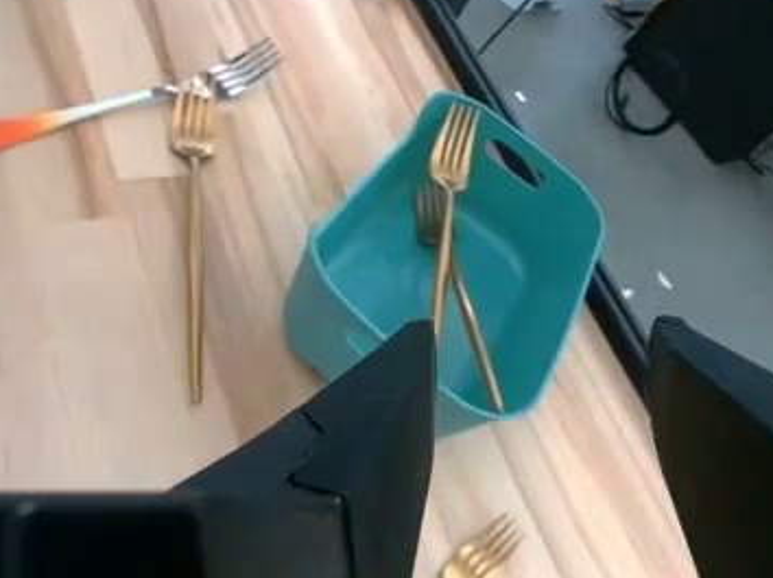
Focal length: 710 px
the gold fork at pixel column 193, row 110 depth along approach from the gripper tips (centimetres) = 35.6
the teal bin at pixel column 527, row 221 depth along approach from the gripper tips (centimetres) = 37.7
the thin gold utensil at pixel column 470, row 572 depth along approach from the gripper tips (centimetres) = 18.5
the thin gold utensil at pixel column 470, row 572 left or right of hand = left
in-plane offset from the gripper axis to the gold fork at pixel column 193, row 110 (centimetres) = left by 19.7 / down by 3.5
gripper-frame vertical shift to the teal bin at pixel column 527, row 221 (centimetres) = down by 11.9
